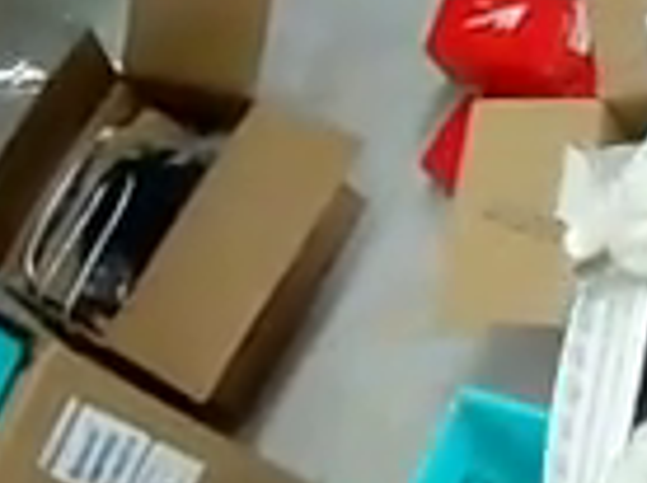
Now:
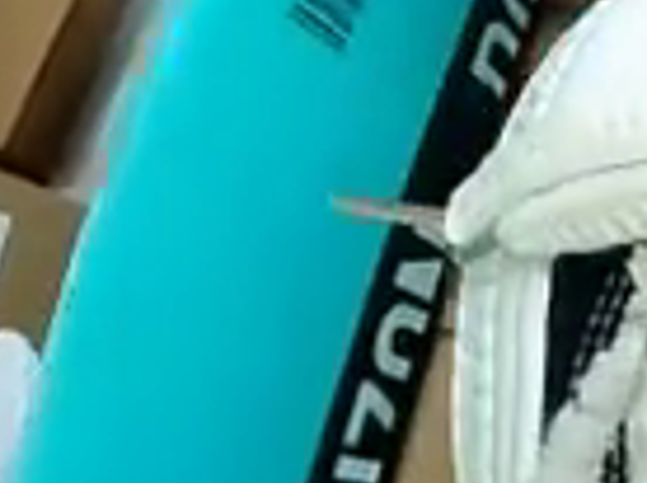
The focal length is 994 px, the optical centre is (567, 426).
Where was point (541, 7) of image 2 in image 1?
out of view
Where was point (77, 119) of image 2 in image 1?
[271, 377]
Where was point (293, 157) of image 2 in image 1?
out of view
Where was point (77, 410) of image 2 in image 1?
out of view
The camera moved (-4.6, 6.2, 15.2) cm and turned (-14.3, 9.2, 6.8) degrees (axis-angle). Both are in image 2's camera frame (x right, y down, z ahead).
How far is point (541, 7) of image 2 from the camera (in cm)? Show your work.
Match in image 1: out of view, so can't triangulate
Estimated depth ≈ 27.0 cm
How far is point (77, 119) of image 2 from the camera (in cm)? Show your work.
Match in image 1: (271, 377)
Lens distortion: too large to triangulate
Estimated depth ≈ 134.1 cm
